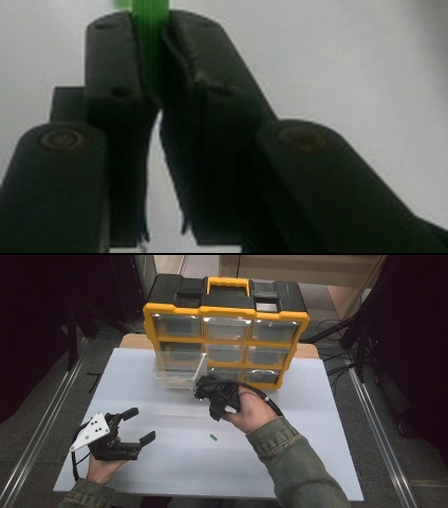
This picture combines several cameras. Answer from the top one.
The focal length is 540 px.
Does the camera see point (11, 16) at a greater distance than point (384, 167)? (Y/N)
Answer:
N
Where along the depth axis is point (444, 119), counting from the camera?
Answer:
roughly 280 mm
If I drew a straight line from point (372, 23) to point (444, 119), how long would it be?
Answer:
roughly 60 mm
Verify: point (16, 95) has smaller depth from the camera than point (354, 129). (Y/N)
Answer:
Y
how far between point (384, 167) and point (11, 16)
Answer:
roughly 190 mm
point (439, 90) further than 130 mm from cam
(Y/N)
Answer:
Y
